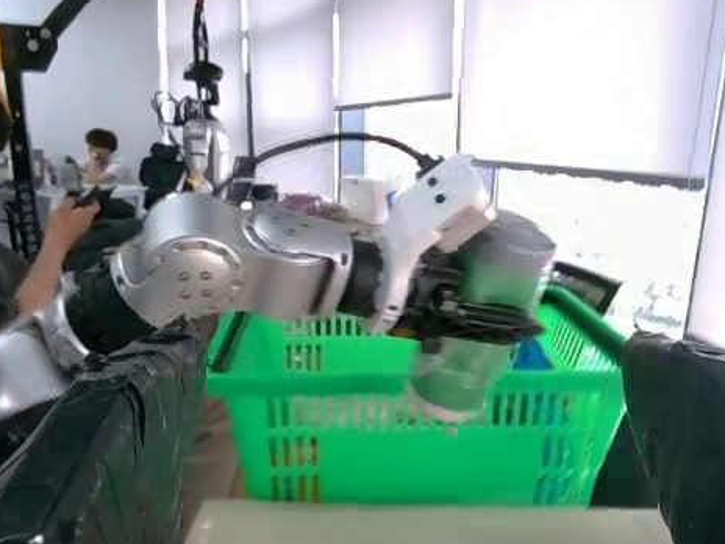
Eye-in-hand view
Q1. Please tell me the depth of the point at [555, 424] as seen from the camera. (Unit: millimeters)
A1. roughly 479 mm

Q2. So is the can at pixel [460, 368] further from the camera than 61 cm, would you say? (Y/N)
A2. N

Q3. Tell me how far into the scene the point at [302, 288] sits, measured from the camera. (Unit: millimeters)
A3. roughly 335 mm

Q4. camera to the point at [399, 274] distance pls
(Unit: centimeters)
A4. roughly 33.4 cm

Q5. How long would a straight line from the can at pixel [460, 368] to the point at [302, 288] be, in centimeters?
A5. roughly 11.4 cm

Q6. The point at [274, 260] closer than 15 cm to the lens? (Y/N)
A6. N

